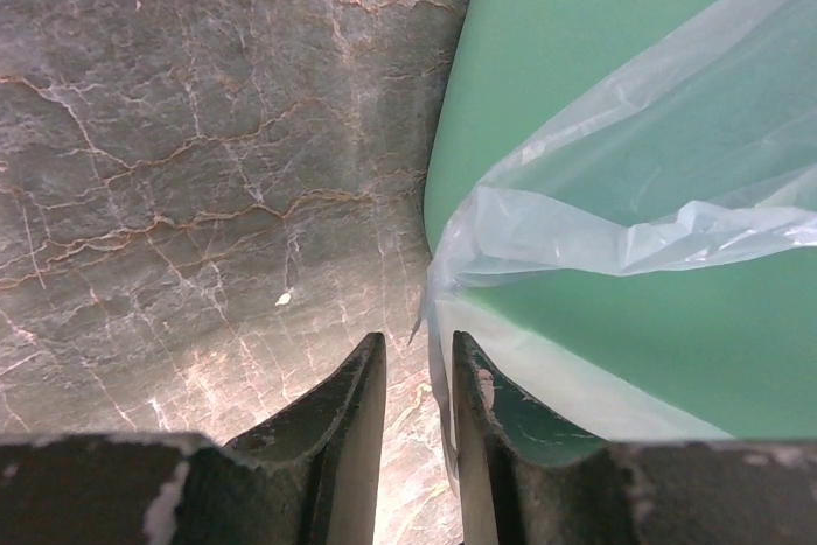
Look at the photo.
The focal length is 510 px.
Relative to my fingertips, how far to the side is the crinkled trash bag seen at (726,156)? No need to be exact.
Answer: From here, 7 centimeters right.
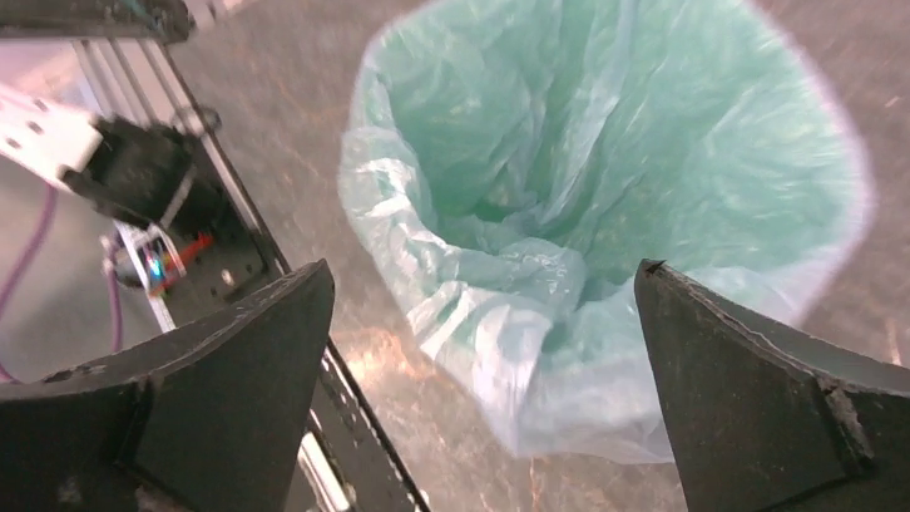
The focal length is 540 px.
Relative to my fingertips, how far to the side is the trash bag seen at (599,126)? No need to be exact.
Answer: From here, 8 centimeters right.
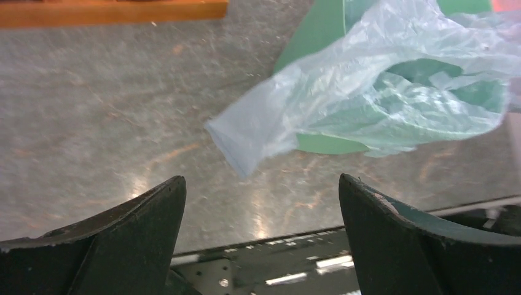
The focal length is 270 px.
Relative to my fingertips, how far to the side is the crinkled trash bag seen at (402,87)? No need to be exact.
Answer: From here, 15 centimeters right.
